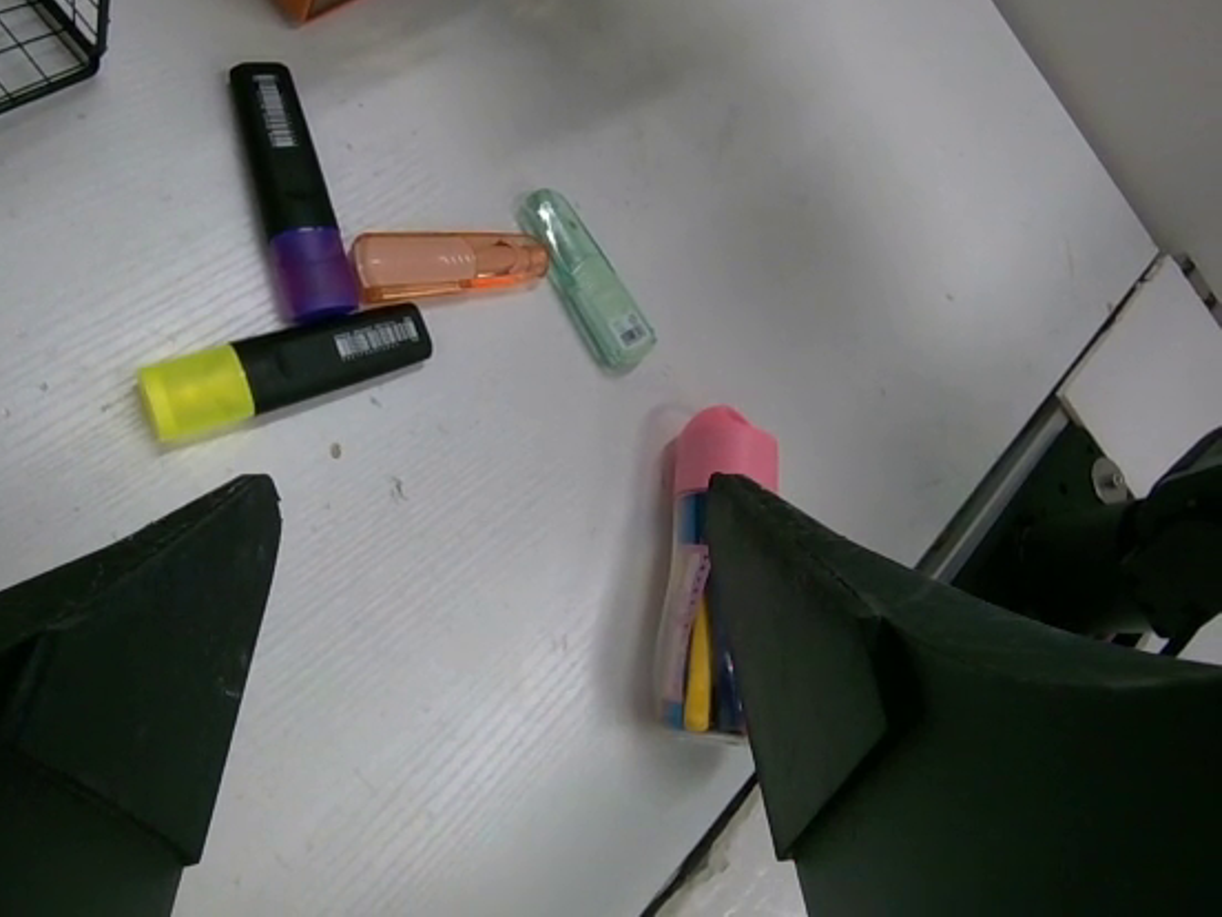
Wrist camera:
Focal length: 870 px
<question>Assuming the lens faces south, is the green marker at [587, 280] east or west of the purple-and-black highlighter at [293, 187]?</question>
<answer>west</answer>
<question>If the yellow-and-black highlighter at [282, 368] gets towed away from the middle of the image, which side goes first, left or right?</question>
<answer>left</answer>
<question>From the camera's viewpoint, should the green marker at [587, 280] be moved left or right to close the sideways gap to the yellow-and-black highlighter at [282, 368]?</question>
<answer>left</answer>
